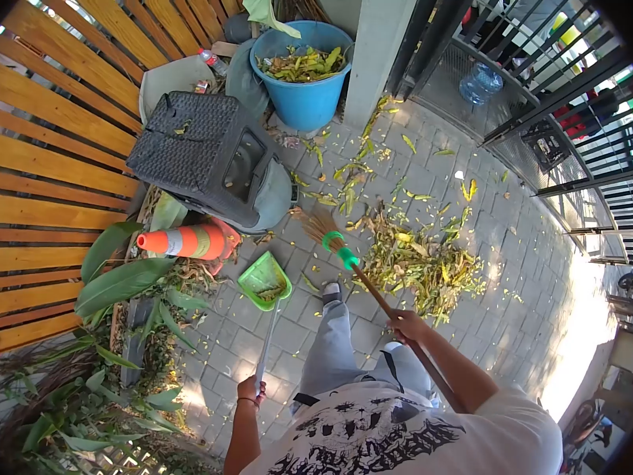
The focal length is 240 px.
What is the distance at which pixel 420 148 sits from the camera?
1454mm

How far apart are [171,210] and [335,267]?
3.225ft

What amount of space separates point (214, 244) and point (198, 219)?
7.27 inches

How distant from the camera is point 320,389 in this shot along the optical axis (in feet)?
1.769

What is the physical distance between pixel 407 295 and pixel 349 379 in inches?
38.83

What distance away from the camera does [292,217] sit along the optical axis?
1.431 metres

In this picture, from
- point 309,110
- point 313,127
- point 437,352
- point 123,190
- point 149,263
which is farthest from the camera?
point 313,127

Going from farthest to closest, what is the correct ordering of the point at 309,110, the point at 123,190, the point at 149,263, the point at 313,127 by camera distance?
the point at 313,127, the point at 309,110, the point at 123,190, the point at 149,263

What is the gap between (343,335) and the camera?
0.900 m

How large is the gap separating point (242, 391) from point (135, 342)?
36.57 inches

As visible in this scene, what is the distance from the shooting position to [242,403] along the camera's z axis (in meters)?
0.525

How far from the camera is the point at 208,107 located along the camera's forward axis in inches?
21.39

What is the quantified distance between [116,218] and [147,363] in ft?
3.933

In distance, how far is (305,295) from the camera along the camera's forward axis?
1430 millimetres

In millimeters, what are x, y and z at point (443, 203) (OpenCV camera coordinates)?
(846, -230, 1453)

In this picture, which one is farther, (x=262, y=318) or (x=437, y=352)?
(x=262, y=318)

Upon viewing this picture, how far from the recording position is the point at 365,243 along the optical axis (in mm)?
1426

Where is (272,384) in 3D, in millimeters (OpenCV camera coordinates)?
(-281, 982, 1388)

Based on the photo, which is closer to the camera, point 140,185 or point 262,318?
point 140,185

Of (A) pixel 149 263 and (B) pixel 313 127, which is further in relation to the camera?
(B) pixel 313 127

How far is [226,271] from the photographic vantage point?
143.4cm

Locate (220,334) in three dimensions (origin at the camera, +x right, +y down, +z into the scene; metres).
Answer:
(-0.629, 0.639, 1.427)

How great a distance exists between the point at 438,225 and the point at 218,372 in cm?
179.9
